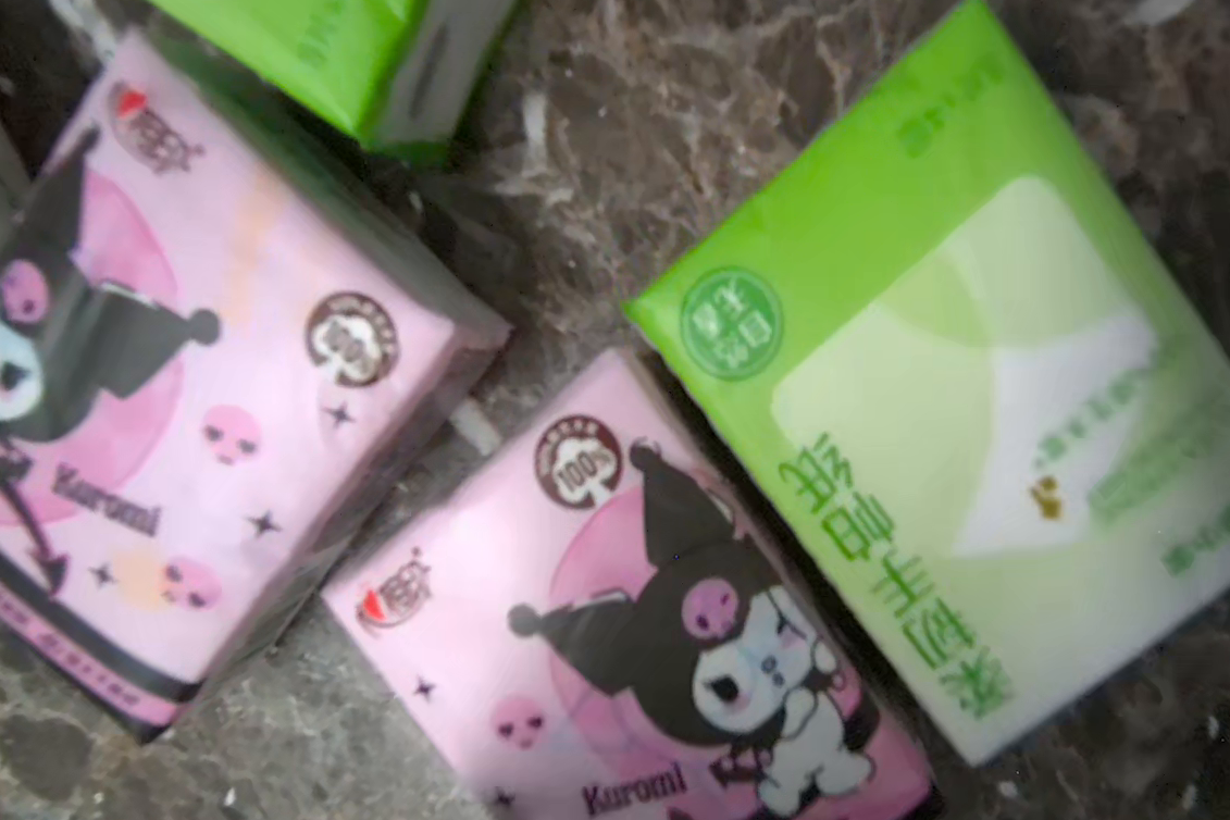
If one sentence says the green pack at pixel (978, 375) is not left of centre and another says the green pack at pixel (978, 375) is not right of centre, which sentence is correct, the second or the first? The first
Suppose the frame gets spun around a half turn. Would the pink cartoon pack at pixel (631, 683) then be to the left or right of the green pack at pixel (978, 375)? Right
